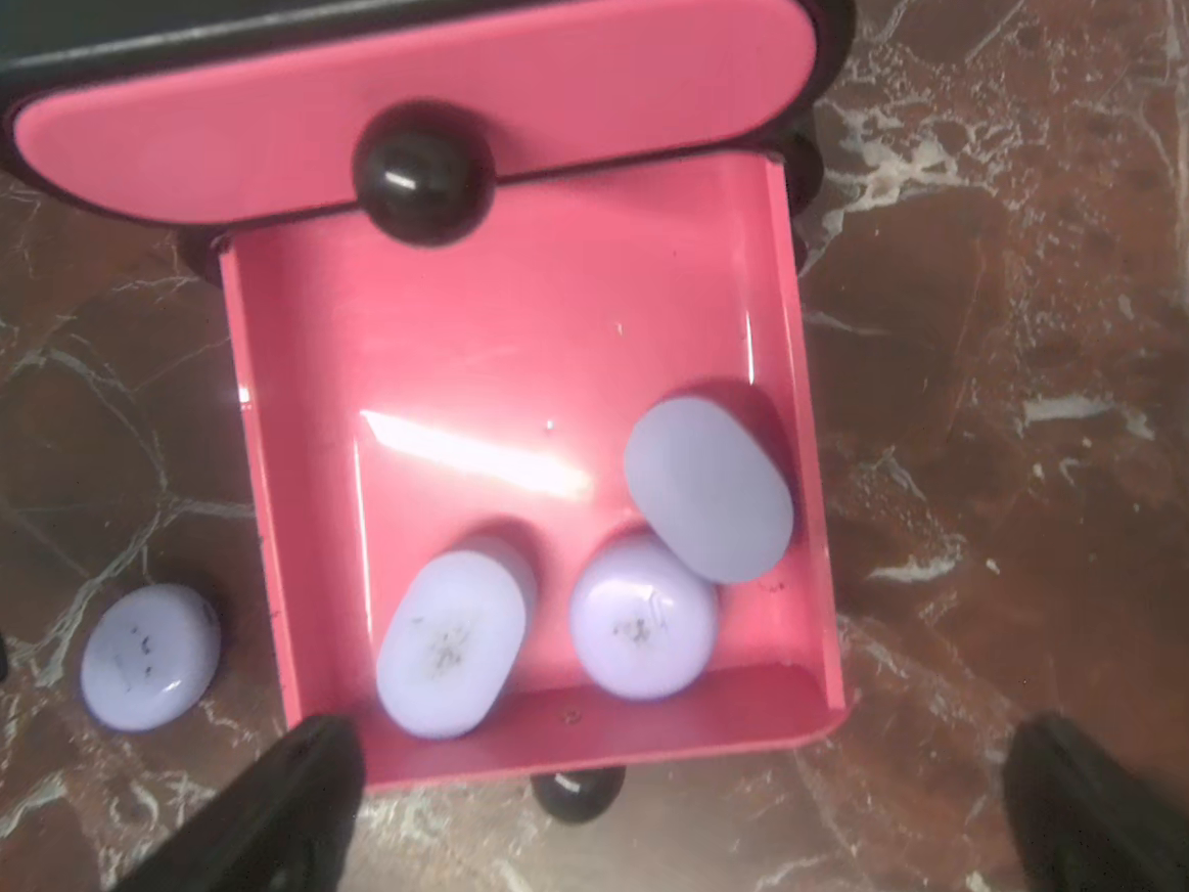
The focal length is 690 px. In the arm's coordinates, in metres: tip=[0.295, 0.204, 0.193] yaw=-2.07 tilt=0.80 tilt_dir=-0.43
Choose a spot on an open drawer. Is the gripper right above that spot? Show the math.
Open drawer: pixel (502, 346)
Spot straight below the gripper: (710, 671)
Error right in the picture ~ -0.070 m
Error up in the picture ~ 0.097 m
Picture right, in the arm's axes = (cos(yaw), sin(yaw)) = (cos(-2.07), sin(-2.07)) = (-0.479, -0.878)
Picture up, in the arm's axes = (-sin(yaw), cos(yaw)) = (0.878, -0.479)
Move = error right * picture right + error up * picture up = -0.070 * (-0.479, -0.878) + 0.097 * (0.878, -0.479) = (0.119, 0.015) m
Target = tip + move = (0.295, 0.204) + (0.119, 0.015) = (0.414, 0.219) m
Distance to move = sqrt(0.119**2 + 0.015**2) = 0.120 m
Lined up (within 0.02 m)? 0.120 >= 0.02, so no
